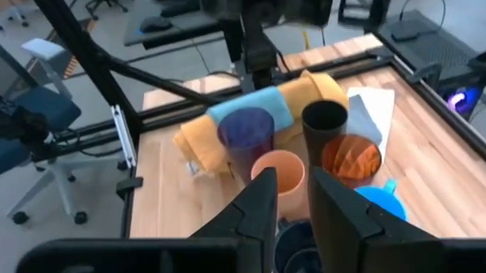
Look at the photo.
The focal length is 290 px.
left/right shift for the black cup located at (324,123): 3 inches right.
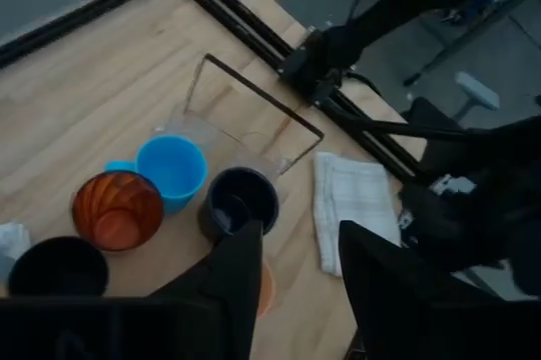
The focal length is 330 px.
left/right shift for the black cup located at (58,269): 9 inches left.
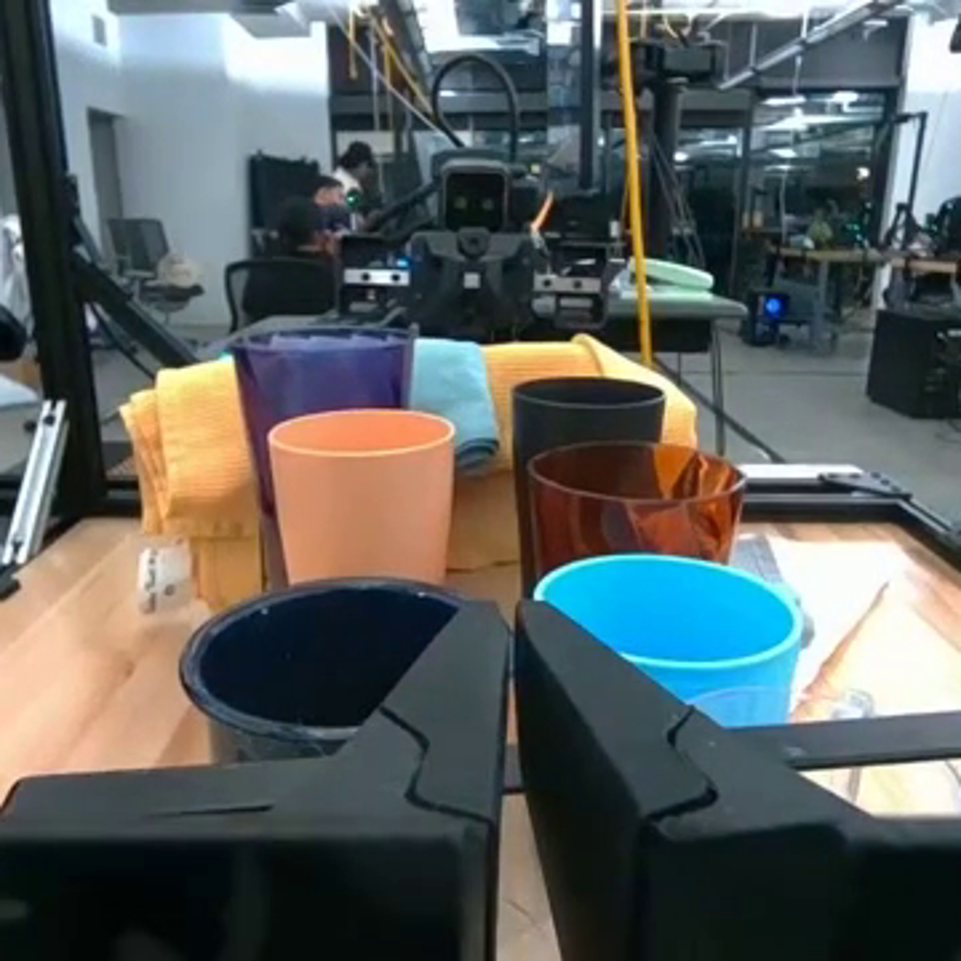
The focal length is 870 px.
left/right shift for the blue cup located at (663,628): 3 inches right.
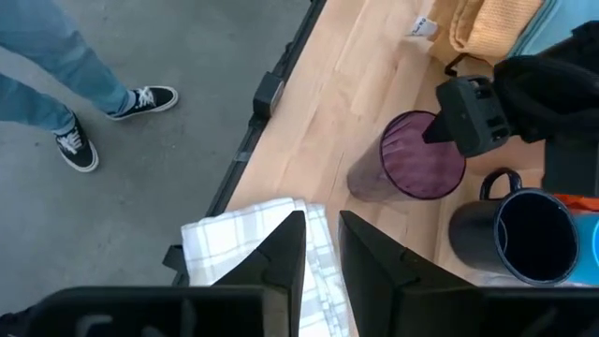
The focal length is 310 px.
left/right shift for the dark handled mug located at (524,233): 11 inches right.
